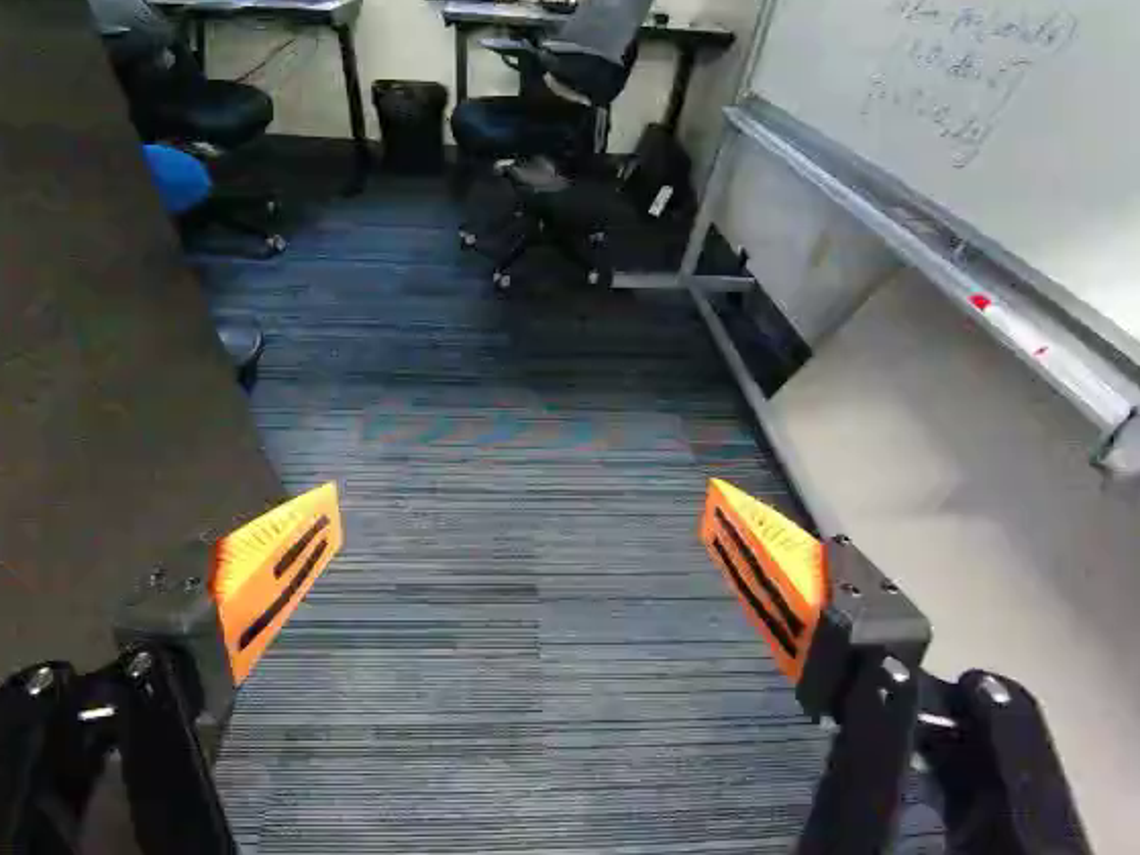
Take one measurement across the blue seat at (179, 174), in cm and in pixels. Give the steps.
Real size ≈ 15.3 cm
Edge pixels: (167, 144), (193, 206)
Size in pixels = √((193 - 167)² + (206 - 144)²) = 67 px
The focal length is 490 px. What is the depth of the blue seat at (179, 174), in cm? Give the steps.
Depth = focal length × real size / size in pixels = 490 × 15.3 / 67 = 111.9 cm
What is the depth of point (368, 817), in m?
0.753
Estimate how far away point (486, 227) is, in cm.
221.8
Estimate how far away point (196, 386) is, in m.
0.716
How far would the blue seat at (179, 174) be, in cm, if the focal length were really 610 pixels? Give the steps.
Depth = focal length × real size / size in pixels = 610 × 15.3 / 67 = 139.3 cm
